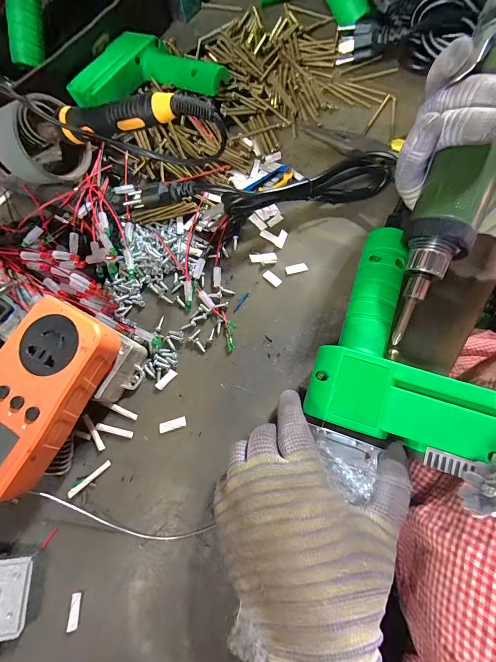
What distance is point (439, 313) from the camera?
26.1cm

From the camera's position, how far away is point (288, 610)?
153 mm

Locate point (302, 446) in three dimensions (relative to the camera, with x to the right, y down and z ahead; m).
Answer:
(0.033, 0.070, 0.181)

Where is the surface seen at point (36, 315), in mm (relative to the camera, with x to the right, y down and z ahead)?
(-148, -11, 209)

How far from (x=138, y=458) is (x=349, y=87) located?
0.433 metres

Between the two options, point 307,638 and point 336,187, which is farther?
point 336,187

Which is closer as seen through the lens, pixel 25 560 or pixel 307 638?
pixel 307 638

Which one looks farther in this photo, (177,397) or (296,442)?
(177,397)

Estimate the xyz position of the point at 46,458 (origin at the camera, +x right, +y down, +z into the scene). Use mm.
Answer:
(-134, 85, 200)

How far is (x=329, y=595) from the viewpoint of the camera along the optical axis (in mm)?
148

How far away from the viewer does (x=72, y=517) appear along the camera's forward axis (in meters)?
0.233

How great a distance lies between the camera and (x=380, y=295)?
0.698 ft

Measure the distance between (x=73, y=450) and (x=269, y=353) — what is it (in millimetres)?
181

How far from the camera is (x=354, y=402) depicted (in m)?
0.193

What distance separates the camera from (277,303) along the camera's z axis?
0.888 feet

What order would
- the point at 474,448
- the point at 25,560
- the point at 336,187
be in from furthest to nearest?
the point at 336,187 > the point at 25,560 > the point at 474,448

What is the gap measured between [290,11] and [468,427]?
500 mm

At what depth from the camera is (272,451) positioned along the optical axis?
7.30 inches

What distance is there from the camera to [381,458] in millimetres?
194

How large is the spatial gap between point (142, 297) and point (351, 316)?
0.186 metres

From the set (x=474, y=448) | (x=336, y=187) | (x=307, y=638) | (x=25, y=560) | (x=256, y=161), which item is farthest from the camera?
(x=256, y=161)

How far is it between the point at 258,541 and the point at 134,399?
0.490ft
